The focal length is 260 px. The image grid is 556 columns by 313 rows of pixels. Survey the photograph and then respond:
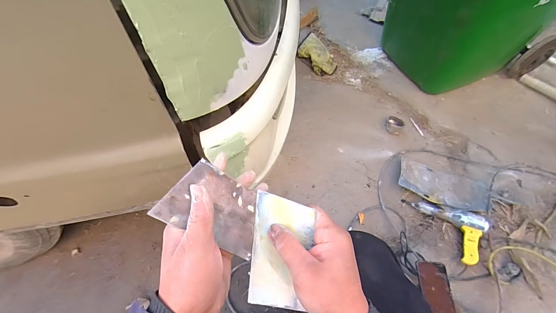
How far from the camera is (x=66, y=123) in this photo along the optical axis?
4.100 ft

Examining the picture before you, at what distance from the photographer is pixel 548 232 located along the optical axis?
78.3cm

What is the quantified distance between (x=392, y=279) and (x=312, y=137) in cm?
67.2

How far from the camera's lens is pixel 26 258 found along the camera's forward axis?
0.791 metres

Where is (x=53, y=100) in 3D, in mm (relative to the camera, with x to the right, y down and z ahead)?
(-1029, -258, 1202)

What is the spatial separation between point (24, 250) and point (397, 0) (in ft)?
5.025

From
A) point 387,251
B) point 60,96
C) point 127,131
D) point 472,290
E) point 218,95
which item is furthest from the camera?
point 127,131

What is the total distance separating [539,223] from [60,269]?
1513 millimetres

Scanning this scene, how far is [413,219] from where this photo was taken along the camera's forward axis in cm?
87.6

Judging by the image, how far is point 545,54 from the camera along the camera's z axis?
1089mm

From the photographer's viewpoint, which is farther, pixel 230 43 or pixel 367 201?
pixel 367 201

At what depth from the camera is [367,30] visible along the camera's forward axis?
4.448 ft

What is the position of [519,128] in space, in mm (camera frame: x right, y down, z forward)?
(914, -105, 993)

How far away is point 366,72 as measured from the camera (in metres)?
1.236

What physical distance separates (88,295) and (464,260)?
43.84 inches

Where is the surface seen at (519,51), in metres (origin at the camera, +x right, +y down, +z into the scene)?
(0.999, -0.433, 1.087)

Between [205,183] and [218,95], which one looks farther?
[218,95]

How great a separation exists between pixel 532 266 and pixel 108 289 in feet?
4.094

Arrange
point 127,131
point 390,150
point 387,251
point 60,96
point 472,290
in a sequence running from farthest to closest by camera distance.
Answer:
point 127,131 > point 60,96 > point 390,150 > point 472,290 > point 387,251

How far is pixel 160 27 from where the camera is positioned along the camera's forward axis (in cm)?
23.3

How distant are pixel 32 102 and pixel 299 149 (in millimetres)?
1170

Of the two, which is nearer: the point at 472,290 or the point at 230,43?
the point at 230,43

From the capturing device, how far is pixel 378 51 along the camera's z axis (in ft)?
4.200
